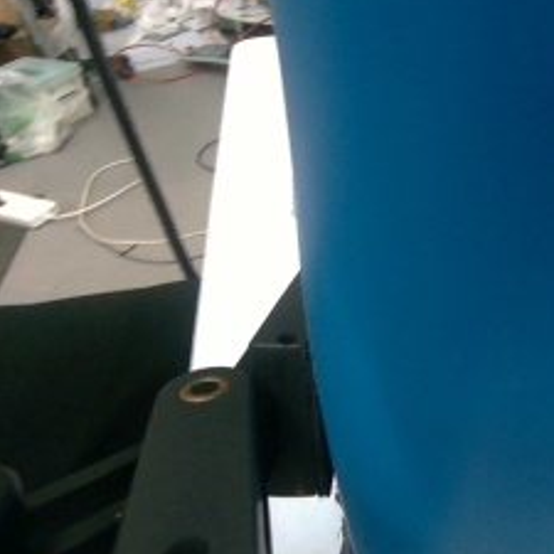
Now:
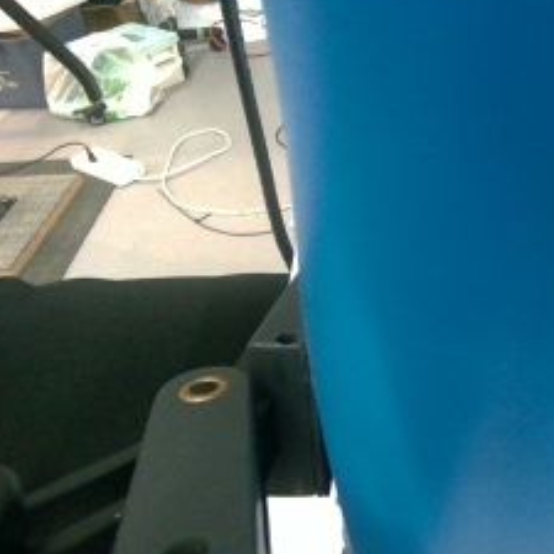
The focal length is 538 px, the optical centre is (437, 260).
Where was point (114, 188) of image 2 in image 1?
[26, 230]
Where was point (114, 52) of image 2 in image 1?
[10, 89]
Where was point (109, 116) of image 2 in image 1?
[12, 157]
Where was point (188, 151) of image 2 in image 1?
[105, 184]
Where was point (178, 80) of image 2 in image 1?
[86, 112]
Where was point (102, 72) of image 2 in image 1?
out of view
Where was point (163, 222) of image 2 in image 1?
[86, 260]
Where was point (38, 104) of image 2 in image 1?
out of view
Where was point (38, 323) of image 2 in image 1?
out of view
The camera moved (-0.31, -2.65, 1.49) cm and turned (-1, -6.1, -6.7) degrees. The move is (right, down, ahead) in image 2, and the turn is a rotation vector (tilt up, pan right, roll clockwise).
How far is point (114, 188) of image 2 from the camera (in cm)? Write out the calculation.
Match in image 1: (26, 230)
Lens distortion: small
Without the rotation = (26, 230) rotated by (1, 6.1, 6.7) degrees = (116, 182)
Disparity in y = 182 - 188 = -6 px, too small to triangulate
Estimated depth ≈ 211.9 cm
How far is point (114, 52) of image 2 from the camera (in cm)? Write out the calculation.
Match in image 1: (10, 89)
Lens distortion: small
Without the rotation = (10, 89) rotated by (1, 6.1, 6.7) degrees = (115, 49)
Disparity in y = 49 - 52 = -3 px, too small to triangulate
Estimated depth ≈ 276.4 cm
